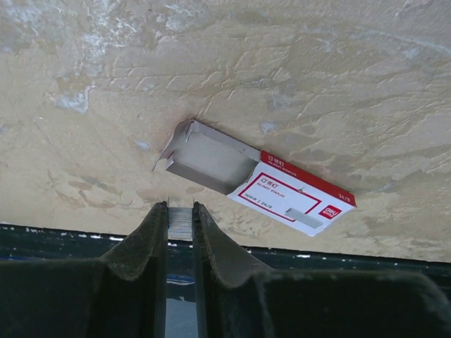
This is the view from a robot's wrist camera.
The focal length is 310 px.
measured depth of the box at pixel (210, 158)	7.2 inches
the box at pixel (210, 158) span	4.5 inches
